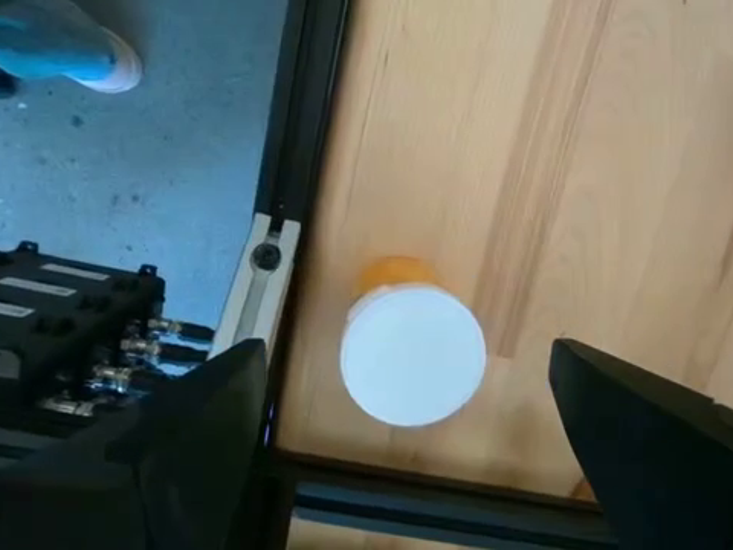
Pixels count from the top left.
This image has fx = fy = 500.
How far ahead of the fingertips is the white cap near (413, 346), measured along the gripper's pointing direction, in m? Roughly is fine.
About 0.04 metres
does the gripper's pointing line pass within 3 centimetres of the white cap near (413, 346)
Yes
